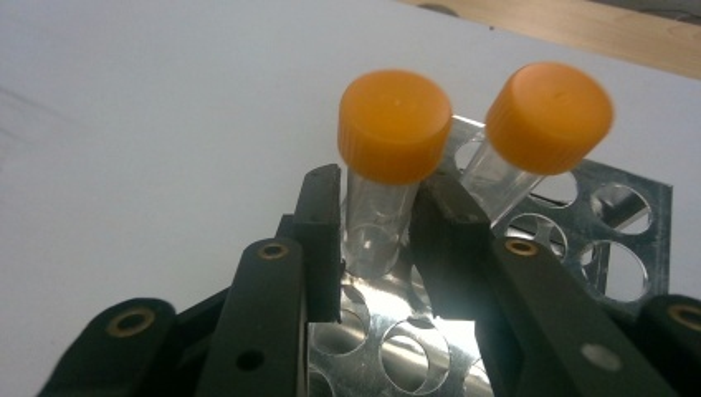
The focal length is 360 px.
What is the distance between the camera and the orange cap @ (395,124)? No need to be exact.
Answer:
6 centimetres
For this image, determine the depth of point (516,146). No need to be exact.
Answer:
7 centimetres
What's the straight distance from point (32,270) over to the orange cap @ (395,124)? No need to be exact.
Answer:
22 centimetres
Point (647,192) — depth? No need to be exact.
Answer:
12 centimetres
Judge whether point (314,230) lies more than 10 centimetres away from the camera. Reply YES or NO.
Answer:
NO
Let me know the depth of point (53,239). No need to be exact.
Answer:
19 centimetres
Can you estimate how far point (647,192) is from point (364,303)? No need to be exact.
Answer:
10 centimetres
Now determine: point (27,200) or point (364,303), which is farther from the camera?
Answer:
point (27,200)
